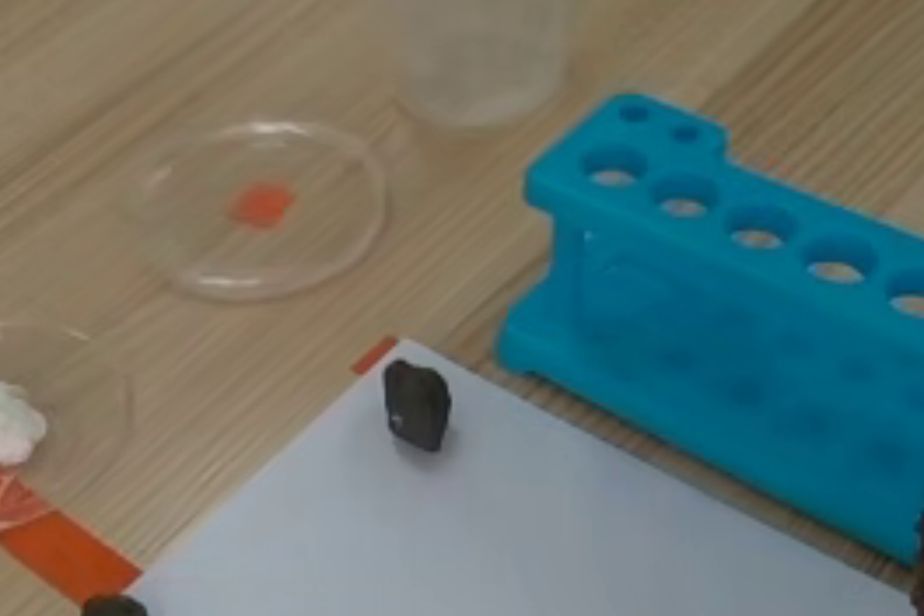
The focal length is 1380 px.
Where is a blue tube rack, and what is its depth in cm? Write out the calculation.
Location: (810, 348)
Edge pixels: (721, 470), (845, 208)
Span in the image = √((845 - 721)² + (470 - 208)²) = 290 px
True span ≈ 8.0 cm
Distance = focal length × true span / span in the image = 1380 × 8.0 / 290 = 38.1 cm
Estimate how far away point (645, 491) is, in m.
0.40
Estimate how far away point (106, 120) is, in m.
0.54
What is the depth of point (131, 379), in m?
0.45
